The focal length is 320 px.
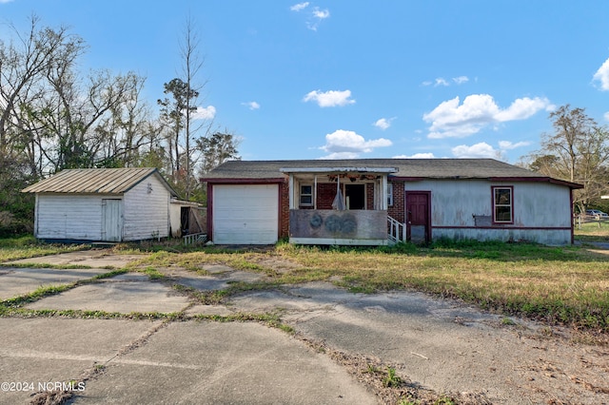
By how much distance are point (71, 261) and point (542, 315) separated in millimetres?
10981

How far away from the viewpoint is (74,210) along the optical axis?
13.6 metres

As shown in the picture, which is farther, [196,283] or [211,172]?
[211,172]

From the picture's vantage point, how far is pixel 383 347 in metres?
3.43

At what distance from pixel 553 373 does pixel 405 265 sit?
5.41m

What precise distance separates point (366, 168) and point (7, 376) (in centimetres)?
983

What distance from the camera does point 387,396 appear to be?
8.21 ft

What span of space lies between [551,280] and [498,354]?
4200 mm

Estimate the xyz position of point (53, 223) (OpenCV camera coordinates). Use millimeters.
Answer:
(-10633, 908, 13742)

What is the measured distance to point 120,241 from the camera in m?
13.2

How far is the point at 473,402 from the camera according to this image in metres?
2.41

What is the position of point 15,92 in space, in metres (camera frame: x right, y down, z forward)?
(-19.59, -7.46, 21.98)

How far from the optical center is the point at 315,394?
2547 millimetres

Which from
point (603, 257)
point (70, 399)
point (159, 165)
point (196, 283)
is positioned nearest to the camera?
point (70, 399)

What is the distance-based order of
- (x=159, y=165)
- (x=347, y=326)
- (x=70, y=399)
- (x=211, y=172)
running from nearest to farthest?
1. (x=70, y=399)
2. (x=347, y=326)
3. (x=211, y=172)
4. (x=159, y=165)

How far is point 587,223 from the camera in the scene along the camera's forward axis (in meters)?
28.3

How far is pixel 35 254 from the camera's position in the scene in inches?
412

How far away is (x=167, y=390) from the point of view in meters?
2.60

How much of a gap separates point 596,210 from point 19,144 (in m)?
59.7

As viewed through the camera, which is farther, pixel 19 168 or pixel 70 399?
pixel 19 168

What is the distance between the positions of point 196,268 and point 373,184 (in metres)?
8.53

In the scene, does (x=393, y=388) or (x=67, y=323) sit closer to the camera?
(x=393, y=388)

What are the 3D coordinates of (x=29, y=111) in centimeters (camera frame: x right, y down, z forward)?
(-1805, -595, 2123)
